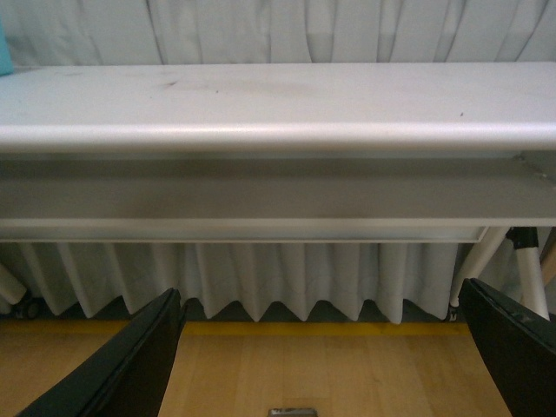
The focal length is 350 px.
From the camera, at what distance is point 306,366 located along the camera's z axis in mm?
842

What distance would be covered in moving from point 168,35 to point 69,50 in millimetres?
199

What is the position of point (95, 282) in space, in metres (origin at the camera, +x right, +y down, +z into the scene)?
(-0.475, 0.183, 0.895)

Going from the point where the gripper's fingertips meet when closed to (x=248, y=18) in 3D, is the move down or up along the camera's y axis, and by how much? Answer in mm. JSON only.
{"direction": "up", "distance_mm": 365}

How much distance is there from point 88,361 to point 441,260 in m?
0.902

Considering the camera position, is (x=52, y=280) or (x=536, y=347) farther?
(x=52, y=280)

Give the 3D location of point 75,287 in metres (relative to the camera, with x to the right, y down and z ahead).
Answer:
(-0.521, 0.193, 0.879)

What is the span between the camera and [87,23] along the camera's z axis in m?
0.618

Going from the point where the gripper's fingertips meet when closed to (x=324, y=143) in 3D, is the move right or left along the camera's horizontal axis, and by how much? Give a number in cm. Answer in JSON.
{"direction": "right", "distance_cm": 3.5}

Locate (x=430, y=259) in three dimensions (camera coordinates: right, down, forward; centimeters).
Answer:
(38.3, 11.8, 86.8)

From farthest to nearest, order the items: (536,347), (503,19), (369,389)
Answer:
(369,389), (503,19), (536,347)

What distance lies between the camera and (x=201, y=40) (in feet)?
2.036

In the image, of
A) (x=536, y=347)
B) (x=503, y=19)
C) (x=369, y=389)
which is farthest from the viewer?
(x=369, y=389)

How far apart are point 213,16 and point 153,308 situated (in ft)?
2.088

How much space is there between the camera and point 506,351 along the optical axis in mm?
80

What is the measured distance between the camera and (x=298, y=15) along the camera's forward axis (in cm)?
60.1

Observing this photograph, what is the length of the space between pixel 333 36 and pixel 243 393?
2.585 feet

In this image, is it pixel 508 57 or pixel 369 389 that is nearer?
pixel 508 57

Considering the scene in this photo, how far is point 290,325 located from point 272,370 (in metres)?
0.116

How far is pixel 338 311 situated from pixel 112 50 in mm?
773

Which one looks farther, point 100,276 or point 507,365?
point 100,276

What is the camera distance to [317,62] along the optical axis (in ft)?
2.147

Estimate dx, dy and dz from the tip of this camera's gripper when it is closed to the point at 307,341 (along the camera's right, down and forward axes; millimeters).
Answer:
(64, 303, 769)

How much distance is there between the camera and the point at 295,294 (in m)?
0.874

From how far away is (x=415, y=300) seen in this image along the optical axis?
87.6 centimetres

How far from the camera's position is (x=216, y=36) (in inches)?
24.32

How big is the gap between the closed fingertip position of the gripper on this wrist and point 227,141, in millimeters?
241
